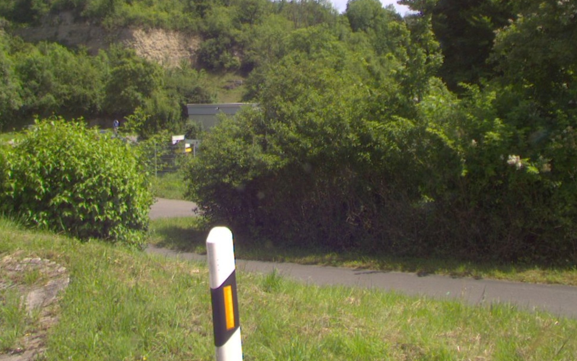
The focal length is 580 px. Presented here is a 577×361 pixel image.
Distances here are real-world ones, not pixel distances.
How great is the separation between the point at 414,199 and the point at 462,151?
172cm

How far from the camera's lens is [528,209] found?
11282 mm

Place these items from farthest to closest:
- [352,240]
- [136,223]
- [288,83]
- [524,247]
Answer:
[288,83] → [352,240] → [524,247] → [136,223]

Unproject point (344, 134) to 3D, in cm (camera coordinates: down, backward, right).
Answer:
(-99, -1300, 121)

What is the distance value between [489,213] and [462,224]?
30.7 inches

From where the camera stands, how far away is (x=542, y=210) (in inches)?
440

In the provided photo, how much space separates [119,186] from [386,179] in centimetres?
694

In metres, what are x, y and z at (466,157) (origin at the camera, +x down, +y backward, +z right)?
(-0.44, -11.22, 3.24)

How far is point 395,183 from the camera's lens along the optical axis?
45.2ft

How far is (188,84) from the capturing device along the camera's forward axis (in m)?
77.4

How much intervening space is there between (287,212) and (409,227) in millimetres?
2976

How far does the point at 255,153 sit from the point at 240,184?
920mm

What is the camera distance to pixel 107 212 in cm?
774

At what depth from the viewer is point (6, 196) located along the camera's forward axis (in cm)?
805

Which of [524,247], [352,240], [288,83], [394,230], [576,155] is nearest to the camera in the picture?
[576,155]

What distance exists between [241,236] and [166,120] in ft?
58.4

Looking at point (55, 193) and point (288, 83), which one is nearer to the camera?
point (55, 193)

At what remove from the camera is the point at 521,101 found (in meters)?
12.7

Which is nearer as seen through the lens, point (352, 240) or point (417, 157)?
point (417, 157)

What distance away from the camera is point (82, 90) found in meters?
69.5

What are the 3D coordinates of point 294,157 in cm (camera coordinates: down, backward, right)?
(-54, -1377, 11)

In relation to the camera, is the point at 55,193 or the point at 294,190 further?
the point at 294,190

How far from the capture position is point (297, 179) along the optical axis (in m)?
13.9
